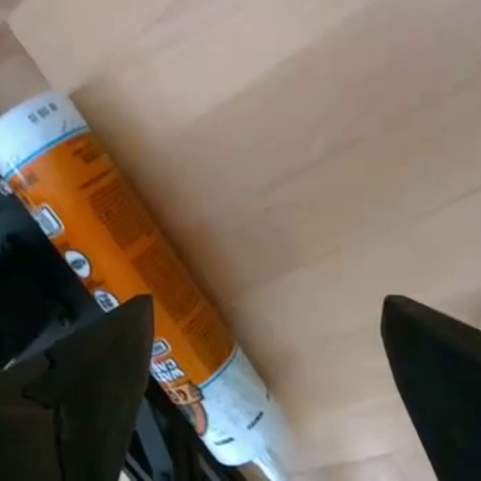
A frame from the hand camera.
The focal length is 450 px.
| gripper-frame offset to the orange sealant tube located at (39, 146) | left by 8.9 cm / up by 2.4 cm / forward by 10.7 cm |
